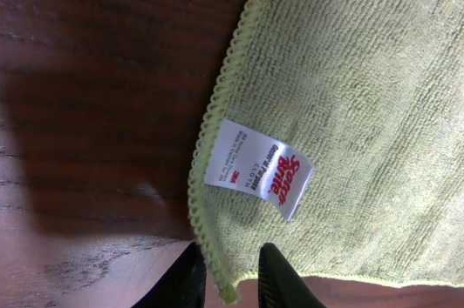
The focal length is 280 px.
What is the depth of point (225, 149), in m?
0.093
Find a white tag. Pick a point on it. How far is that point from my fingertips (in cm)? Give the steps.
Where the fingertips would meet: pixel (227, 257), depth: about 9.5 cm
White tag: pixel (256, 166), depth: about 9.9 cm
Forward = object depth - fingertip depth = 9.9 - 9.5 = 0.4 cm
Right of the fingertips: about 1.0 cm
Down from the fingertips: about -3.0 cm
Distance = sqrt(forward^2 + right^2 + down^2) = sqrt(0.4^2 + 1.0^2 + (-3.0)^2) = 3.2 cm
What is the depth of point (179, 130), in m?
0.086
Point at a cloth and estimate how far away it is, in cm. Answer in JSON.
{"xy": [365, 79], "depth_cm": 10.5}
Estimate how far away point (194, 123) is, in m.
0.087
